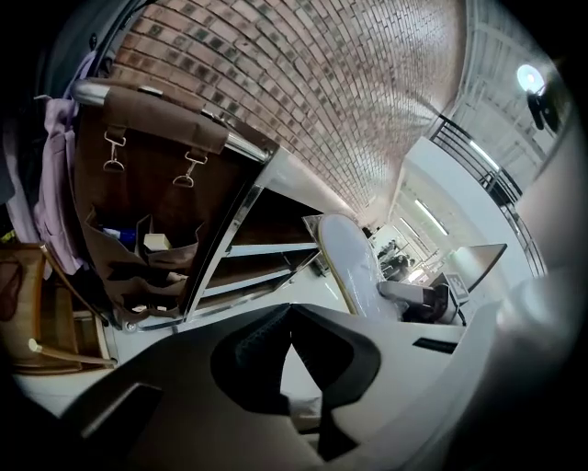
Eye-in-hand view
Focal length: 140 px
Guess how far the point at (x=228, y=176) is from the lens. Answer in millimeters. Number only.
213
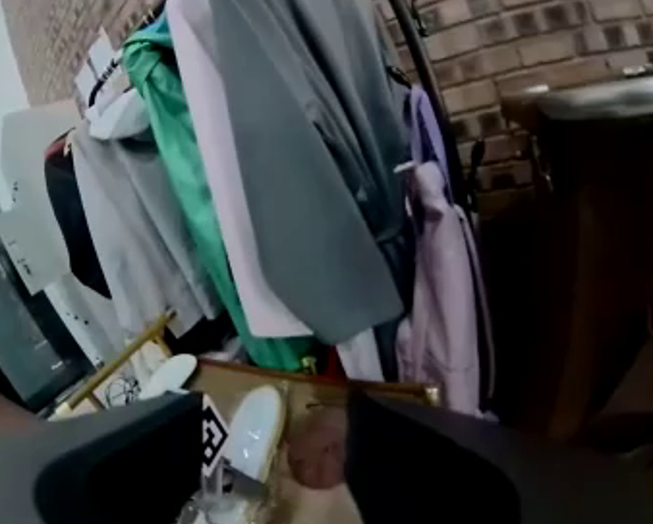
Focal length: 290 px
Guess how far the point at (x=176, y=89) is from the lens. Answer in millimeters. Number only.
344
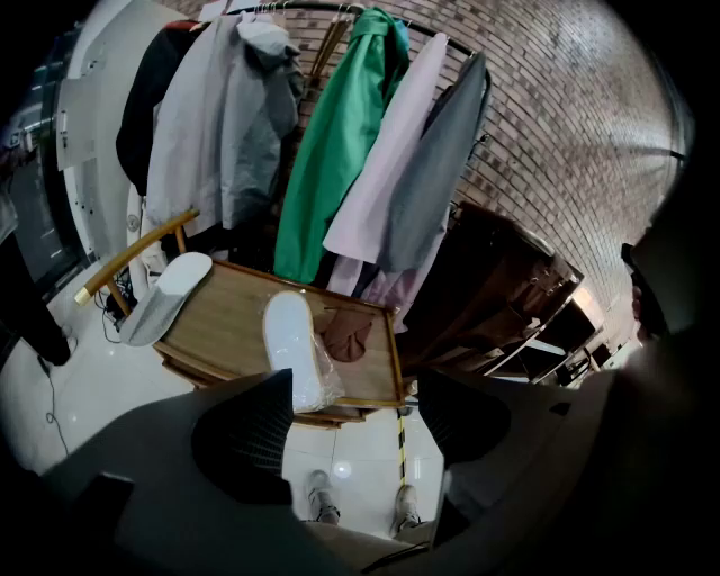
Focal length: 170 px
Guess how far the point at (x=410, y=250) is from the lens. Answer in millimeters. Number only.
327
